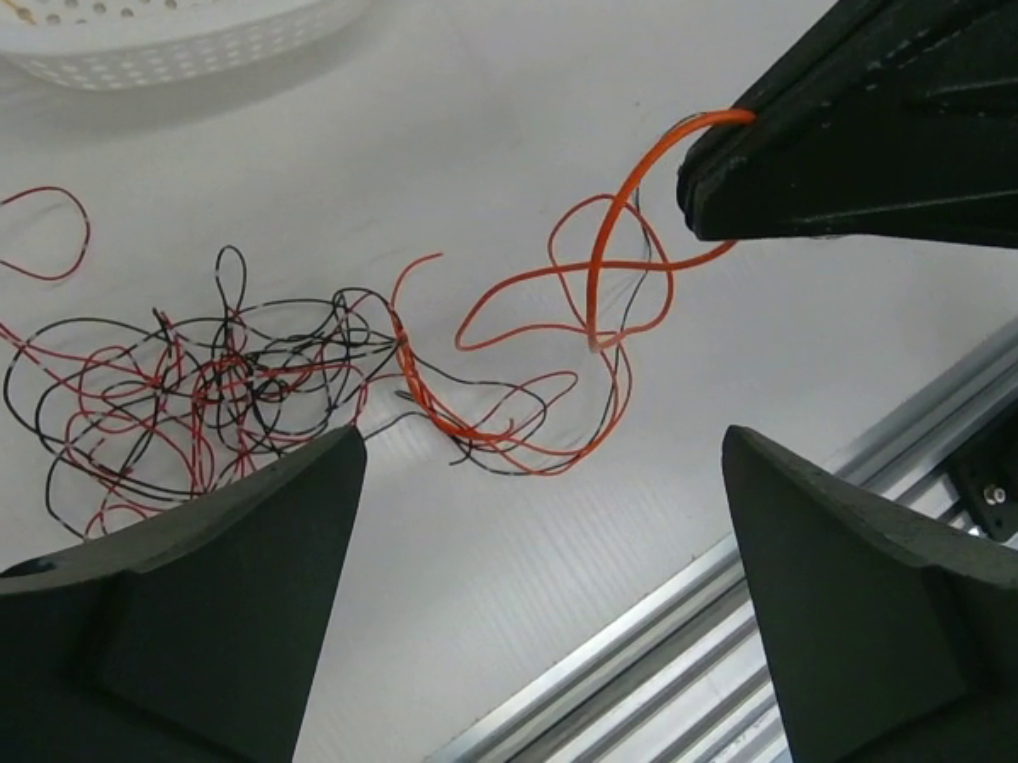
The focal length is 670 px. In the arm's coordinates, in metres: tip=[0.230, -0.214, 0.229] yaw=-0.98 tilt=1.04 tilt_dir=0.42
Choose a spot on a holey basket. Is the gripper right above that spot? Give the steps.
Holey basket: pixel (107, 24)
Spot straight below the gripper: (434, 448)
Offset right in the picture ≈ -0.139 m
Offset up in the picture ≈ 0.161 m
Picture right, in the arm's axes = (cos(yaw), sin(yaw)) = (cos(-0.98), sin(-0.98)) = (0.557, -0.830)
Picture up, in the arm's axes = (-sin(yaw), cos(yaw)) = (0.830, 0.557)
Move = offset right × picture right + offset up × picture up = -0.139 × (0.557, -0.830) + 0.161 × (0.830, 0.557) = (0.056, 0.205) m
Goal = tip + move = (0.230, -0.214) + (0.056, 0.205) = (0.286, -0.009) m
Distance to move = √(0.056² + 0.205²) = 0.213 m
Lined up (within 0.02 m)? 0.213 ≥ 0.02, so no
